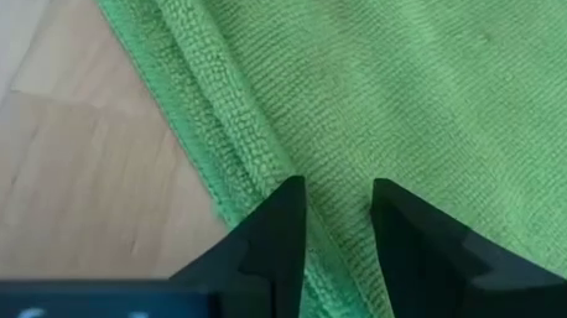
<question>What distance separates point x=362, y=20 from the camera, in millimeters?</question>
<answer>It's 132mm away.</answer>
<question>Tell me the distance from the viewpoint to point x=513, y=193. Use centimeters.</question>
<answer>12.6cm from the camera.</answer>
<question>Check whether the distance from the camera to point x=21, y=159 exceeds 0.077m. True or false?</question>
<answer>true</answer>
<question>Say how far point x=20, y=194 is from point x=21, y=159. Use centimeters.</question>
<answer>About 0.9cm, straight-line.</answer>
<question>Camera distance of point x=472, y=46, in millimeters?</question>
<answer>Around 140mm.</answer>
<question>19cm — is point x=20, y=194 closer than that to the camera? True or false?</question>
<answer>true</answer>
